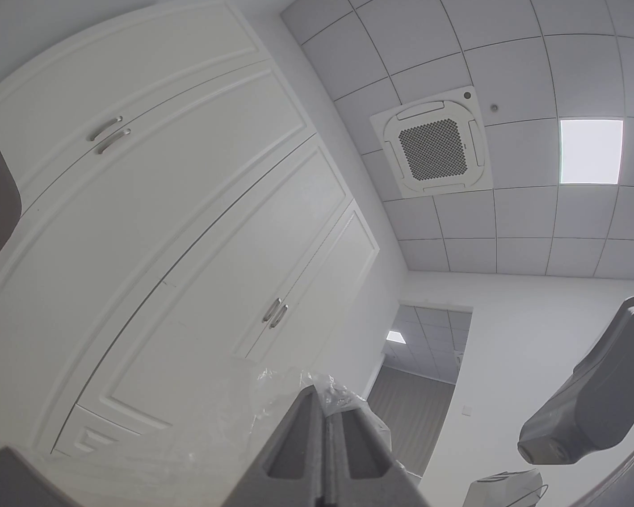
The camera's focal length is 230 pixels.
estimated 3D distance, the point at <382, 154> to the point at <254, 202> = 1.76m.
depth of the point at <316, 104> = 1.83m.
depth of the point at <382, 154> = 2.12m.
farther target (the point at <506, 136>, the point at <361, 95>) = The point at <361, 95>.
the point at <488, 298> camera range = 2.23m.
